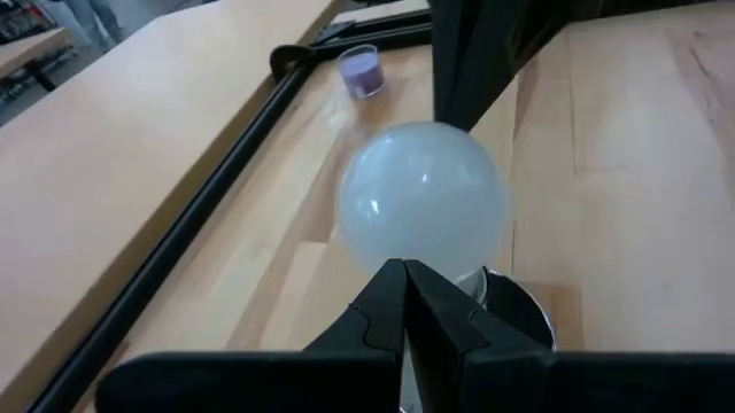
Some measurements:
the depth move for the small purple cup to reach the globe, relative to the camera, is closer
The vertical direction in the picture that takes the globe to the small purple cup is up.
